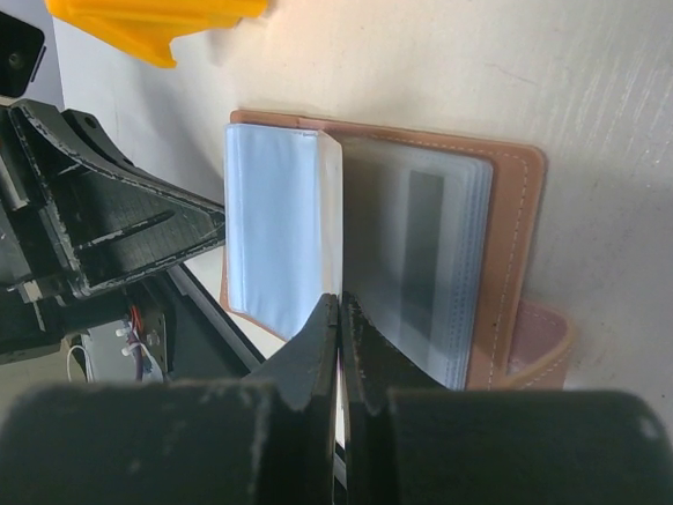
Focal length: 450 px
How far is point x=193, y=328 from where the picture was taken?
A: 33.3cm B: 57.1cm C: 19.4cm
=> A
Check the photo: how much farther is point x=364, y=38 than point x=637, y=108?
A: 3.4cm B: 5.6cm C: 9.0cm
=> B
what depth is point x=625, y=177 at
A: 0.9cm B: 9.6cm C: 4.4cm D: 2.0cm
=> B
